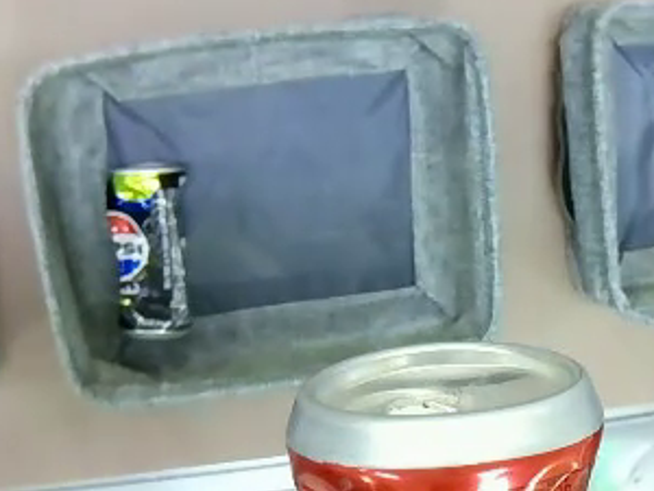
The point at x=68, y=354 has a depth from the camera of 48.1 centimeters.
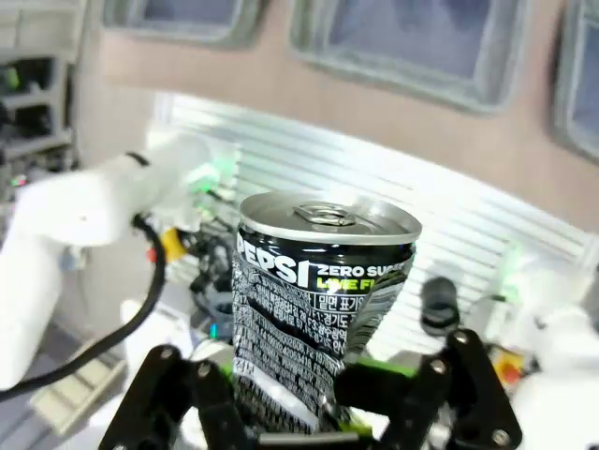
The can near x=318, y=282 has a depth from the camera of 9.2 centimeters.
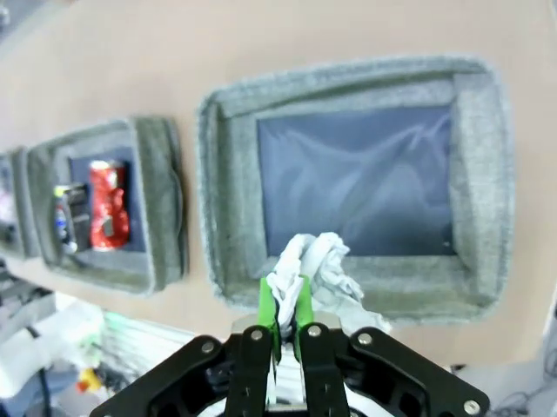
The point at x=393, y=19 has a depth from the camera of 27.9 centimeters.
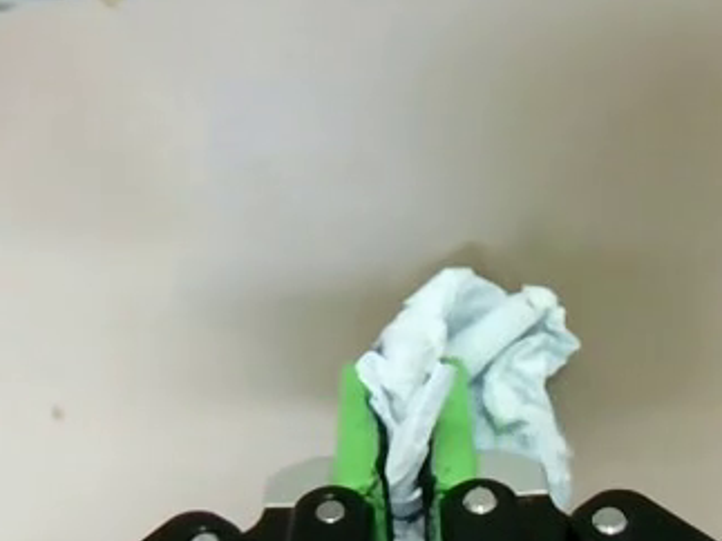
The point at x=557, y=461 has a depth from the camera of 14.6 centimeters.
